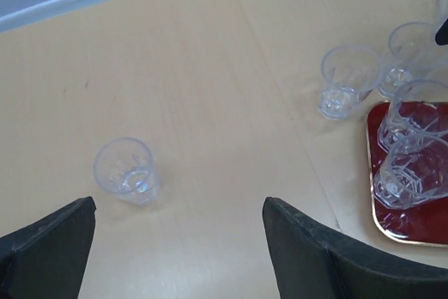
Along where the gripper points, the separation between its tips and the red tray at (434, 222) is 0.090 m.
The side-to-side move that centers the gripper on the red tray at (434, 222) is 0.259 m to the right.
